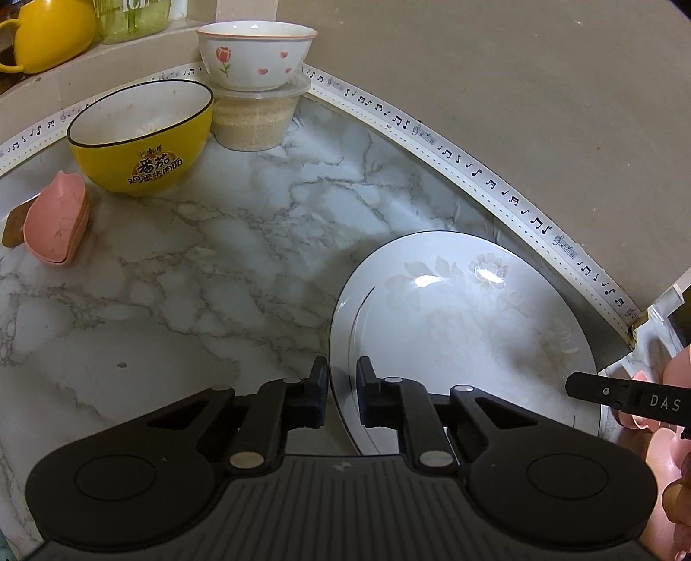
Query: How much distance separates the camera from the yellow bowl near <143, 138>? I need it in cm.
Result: 17.1 centimetres.
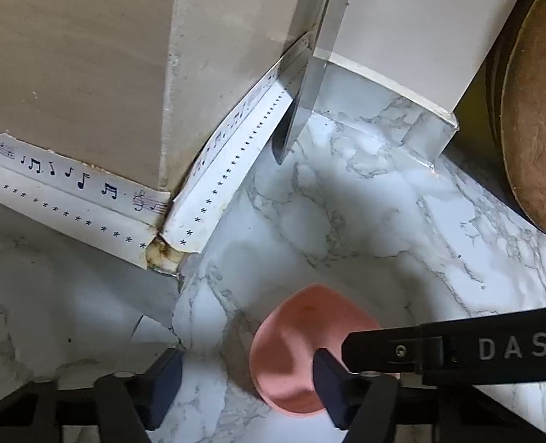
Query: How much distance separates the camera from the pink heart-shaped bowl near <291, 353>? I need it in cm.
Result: 17.3 centimetres.
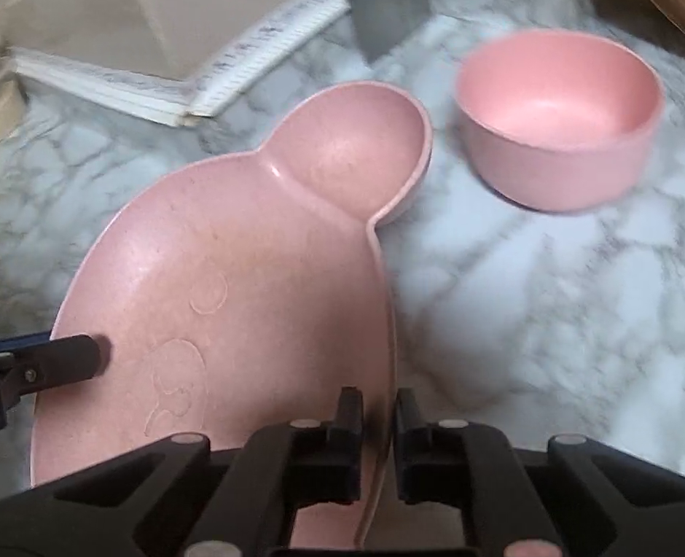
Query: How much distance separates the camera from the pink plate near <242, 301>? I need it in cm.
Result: 20.9 centimetres.
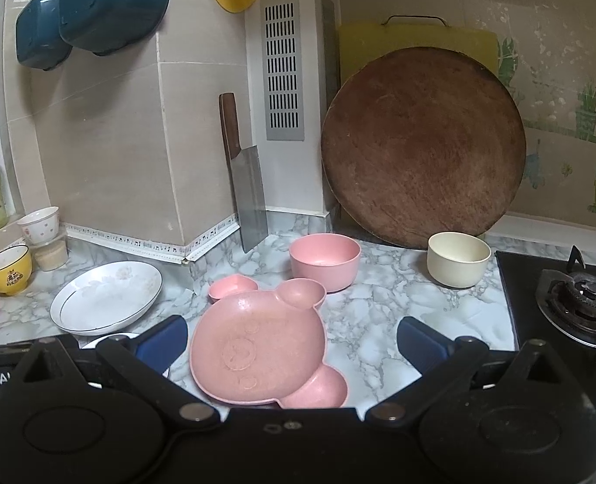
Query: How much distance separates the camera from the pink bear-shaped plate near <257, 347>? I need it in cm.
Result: 39.4 centimetres.
